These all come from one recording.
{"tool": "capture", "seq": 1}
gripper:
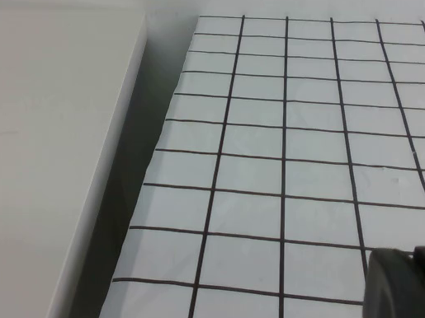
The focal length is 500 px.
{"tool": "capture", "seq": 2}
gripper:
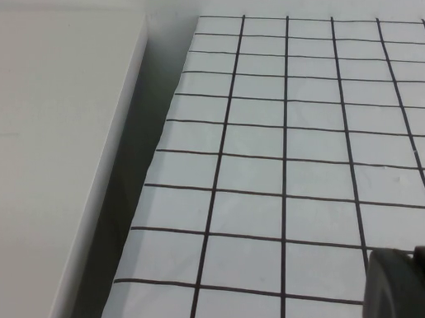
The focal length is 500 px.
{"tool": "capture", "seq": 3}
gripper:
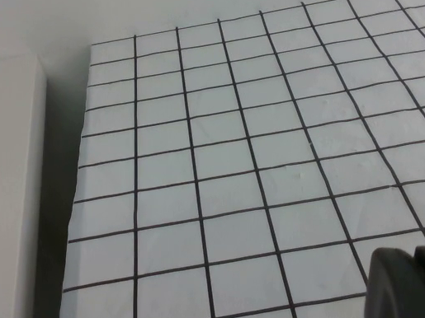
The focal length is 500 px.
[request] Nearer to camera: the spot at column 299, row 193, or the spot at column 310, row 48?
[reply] The spot at column 299, row 193.
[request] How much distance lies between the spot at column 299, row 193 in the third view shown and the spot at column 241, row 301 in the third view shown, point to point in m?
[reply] 0.099 m.
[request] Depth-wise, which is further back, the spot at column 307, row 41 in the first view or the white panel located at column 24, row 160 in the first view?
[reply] The spot at column 307, row 41 in the first view.
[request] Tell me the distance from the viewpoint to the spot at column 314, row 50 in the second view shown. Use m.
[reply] 0.507 m.
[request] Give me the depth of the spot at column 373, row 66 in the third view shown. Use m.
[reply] 0.473 m.
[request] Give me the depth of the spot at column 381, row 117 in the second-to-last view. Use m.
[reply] 0.416 m.
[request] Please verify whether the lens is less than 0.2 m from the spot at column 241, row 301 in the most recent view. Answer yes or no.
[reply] No.
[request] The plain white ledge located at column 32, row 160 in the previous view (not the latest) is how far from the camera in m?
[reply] 0.382 m.
